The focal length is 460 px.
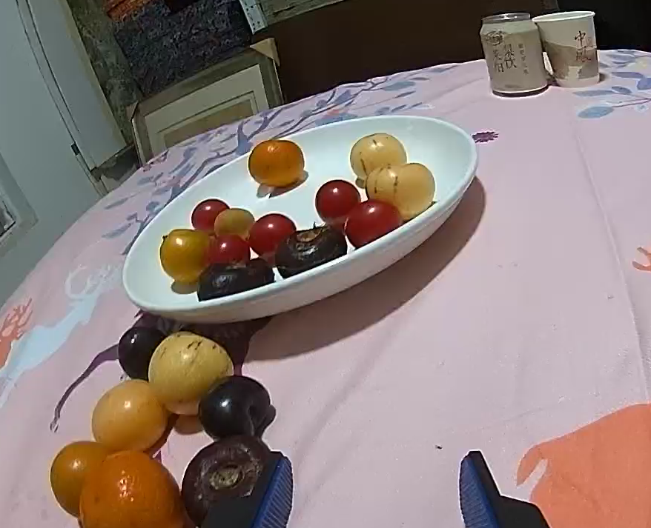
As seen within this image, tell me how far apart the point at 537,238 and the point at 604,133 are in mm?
169

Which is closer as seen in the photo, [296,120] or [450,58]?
[296,120]

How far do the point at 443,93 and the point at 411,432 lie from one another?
454mm

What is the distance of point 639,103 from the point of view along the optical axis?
0.345m

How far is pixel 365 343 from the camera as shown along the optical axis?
21.2 cm

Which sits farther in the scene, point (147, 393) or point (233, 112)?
point (233, 112)

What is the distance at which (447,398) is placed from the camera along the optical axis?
168 mm

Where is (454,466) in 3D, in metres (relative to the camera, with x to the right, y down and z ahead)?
(0.044, 0.069, 0.142)

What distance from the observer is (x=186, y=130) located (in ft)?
5.136

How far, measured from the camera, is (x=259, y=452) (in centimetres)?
15.9

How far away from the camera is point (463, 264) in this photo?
0.234m

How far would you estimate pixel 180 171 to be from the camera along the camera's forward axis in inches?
24.48

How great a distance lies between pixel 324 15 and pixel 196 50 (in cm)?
54.3

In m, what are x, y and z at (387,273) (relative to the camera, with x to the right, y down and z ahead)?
(0.034, 0.005, 0.251)

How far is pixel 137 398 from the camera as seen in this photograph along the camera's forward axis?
20.4cm

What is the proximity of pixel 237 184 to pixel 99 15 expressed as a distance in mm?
1704

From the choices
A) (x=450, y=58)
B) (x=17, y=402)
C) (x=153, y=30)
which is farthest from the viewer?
(x=153, y=30)

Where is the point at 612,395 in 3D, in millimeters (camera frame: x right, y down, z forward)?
(103, 44, 136)

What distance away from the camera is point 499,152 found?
1.114ft

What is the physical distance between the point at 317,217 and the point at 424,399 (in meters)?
0.183

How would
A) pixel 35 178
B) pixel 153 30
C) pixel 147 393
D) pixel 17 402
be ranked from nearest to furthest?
pixel 147 393 → pixel 17 402 → pixel 35 178 → pixel 153 30

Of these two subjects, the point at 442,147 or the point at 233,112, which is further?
the point at 233,112

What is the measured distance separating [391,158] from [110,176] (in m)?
1.605
